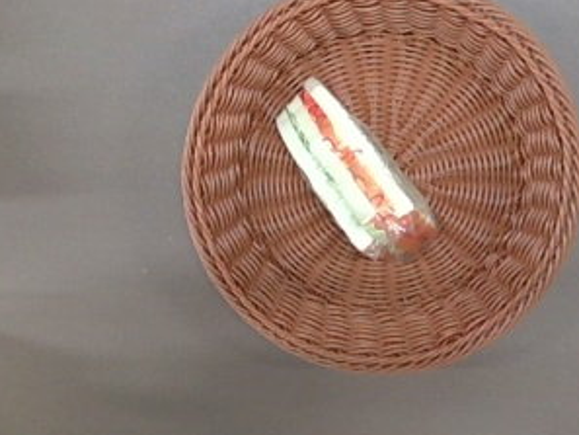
> What depth would a depth sensor at the camera report for the spot at [511, 205]? [centimetres] Roughly is fine. Reply in plain English.
Relative to the camera, the spot at [511, 205] sits at a depth of 58 cm.
> Nearer to camera: the sandwich seen at [351, 170], or the spot at [347, 432]? Reply in plain English.
Depth-wise, of the sandwich seen at [351, 170] and the spot at [347, 432], the nearer is the sandwich seen at [351, 170].
> At what distance from the camera does the spot at [168, 274] appear? [centimetres] Roughly is fine. Reply in plain English.
The spot at [168, 274] sits 64 cm from the camera.
